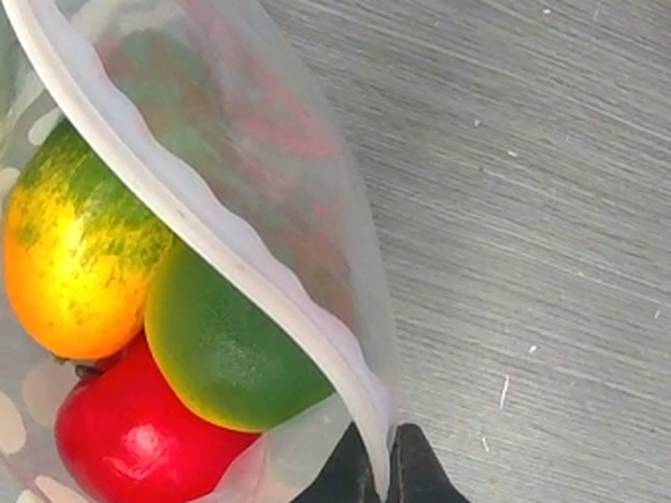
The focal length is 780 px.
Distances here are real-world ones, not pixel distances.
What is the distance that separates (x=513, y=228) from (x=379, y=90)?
0.09 meters

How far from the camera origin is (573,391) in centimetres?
36.4

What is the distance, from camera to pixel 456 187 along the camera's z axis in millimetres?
359

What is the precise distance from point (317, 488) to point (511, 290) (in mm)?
270

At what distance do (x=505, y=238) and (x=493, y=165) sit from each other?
0.03m

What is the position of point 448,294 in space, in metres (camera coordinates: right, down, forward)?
(0.053, 0.020, 0.360)

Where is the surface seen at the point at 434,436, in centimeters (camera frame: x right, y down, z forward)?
(4.7, 8.8, 36.3)

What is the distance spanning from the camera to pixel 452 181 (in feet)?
1.18

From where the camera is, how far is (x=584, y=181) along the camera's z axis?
36.0 cm

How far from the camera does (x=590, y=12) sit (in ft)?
1.17

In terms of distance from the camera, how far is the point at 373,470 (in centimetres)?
11.2

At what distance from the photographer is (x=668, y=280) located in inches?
14.29

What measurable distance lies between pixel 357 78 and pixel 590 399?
18.6 centimetres

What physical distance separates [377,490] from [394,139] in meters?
0.27

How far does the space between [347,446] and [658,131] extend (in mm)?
292

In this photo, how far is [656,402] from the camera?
365mm

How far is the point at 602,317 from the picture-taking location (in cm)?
36.3

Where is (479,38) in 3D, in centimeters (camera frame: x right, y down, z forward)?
(6.5, -9.4, 35.6)
